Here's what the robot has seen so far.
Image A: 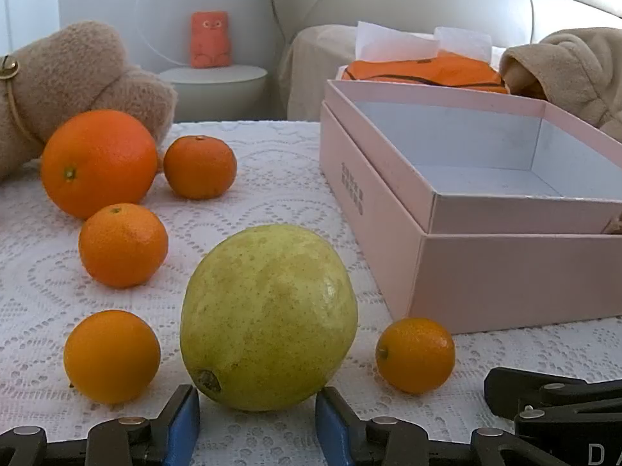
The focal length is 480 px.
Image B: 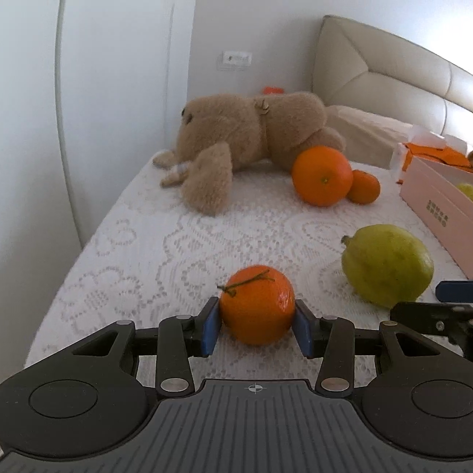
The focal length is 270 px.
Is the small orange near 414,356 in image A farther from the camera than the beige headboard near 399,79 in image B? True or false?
false

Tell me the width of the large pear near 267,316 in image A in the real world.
5.6cm

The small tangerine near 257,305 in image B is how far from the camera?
12.4cm

